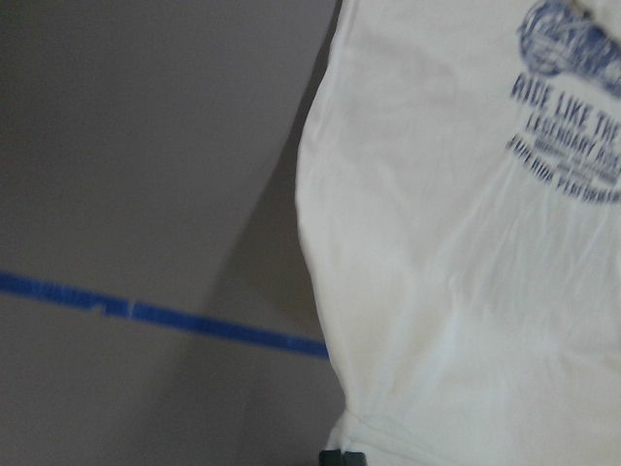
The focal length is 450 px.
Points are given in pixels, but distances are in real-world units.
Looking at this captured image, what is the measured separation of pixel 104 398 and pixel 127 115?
0.537 ft

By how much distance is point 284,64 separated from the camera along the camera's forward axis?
28.3cm

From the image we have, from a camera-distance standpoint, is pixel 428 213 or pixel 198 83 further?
pixel 428 213

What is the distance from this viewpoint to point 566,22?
1.139 feet

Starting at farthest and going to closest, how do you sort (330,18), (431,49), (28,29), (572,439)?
(572,439) → (431,49) → (330,18) → (28,29)

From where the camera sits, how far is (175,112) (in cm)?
26.4

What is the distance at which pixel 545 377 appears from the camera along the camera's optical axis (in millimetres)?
359

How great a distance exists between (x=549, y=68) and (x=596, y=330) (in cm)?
21.7

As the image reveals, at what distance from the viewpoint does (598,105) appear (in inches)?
14.35

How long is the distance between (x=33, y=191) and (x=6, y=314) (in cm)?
6.7

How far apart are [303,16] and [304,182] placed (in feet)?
0.340

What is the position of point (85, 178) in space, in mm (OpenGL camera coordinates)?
(-125, 32, -251)

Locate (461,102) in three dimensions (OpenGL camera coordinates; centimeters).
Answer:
(10.8, 9.6, -32.4)

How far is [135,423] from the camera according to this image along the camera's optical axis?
0.878 ft

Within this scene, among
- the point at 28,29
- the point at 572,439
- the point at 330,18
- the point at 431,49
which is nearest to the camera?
the point at 28,29

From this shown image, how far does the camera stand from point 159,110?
26.1cm

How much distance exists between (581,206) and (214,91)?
0.303 meters

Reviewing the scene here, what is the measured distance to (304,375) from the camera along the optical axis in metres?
0.301

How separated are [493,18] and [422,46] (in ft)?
0.216

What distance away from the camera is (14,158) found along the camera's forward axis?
239 millimetres

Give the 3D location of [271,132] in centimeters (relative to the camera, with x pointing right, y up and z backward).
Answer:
(-2.5, 6.5, -28.3)

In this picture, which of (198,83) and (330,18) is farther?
(330,18)

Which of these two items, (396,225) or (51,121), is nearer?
(51,121)
